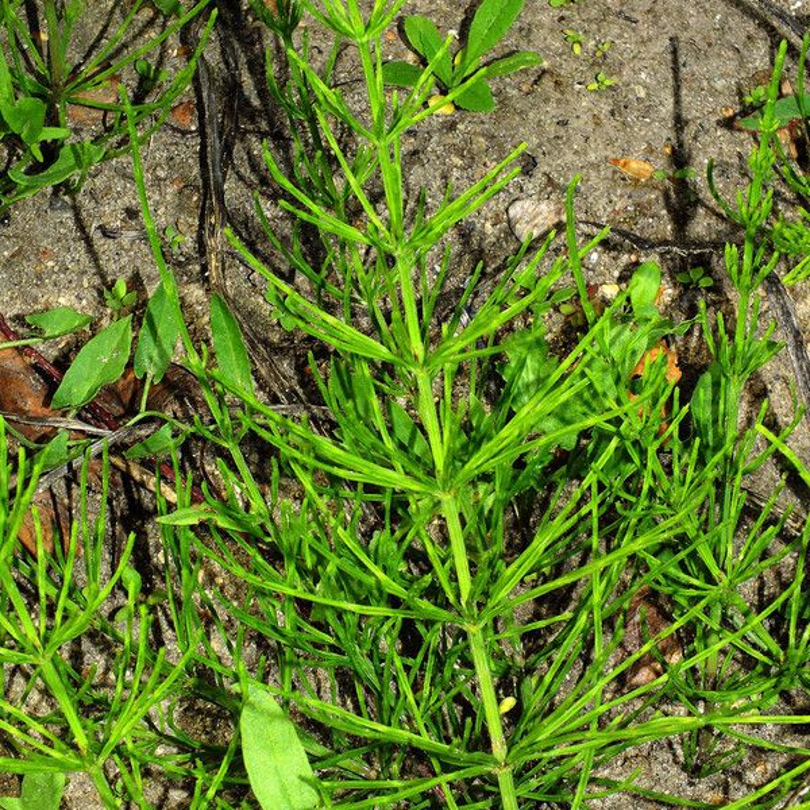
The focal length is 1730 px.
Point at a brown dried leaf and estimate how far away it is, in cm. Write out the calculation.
Position in the image: (644, 631)
Endpoints: (645, 586), (650, 682)
Span in pixels = sqrt((650 - 645)^2 + (682 - 586)^2) = 96 px
Actual span: about 2.4 cm
Depth = focal length * actual span / span in pixels = 1730 * 2.4 / 96 = 43.2 cm
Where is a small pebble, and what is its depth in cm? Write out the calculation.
Position in the image: (533, 216)
Endpoints: (509, 222), (564, 211)
Span in pixels = sqrt((564 - 509)^2 + (222 - 211)^2) = 56 px
Actual span: about 1.5 cm
Depth = focal length * actual span / span in pixels = 1730 * 1.5 / 56 = 46.3 cm
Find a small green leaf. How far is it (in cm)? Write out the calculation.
Position in the image: (230, 344)
Endpoints: (213, 296), (246, 390)
Span in pixels = sqrt((246 - 213)^2 + (390 - 296)^2) = 100 px
Actual span: about 2.5 cm
Depth = focal length * actual span / span in pixels = 1730 * 2.5 / 100 = 43.2 cm
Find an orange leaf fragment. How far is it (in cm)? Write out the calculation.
Position in the image: (654, 357)
Endpoints: (639, 361), (679, 367)
Span in pixels = sqrt((679 - 639)^2 + (367 - 361)^2) = 40 px
Actual span: about 1.1 cm
Depth = focal length * actual span / span in pixels = 1730 * 1.1 / 40 = 47.6 cm
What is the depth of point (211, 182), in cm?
45.5
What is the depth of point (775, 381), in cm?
45.6
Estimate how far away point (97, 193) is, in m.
0.469
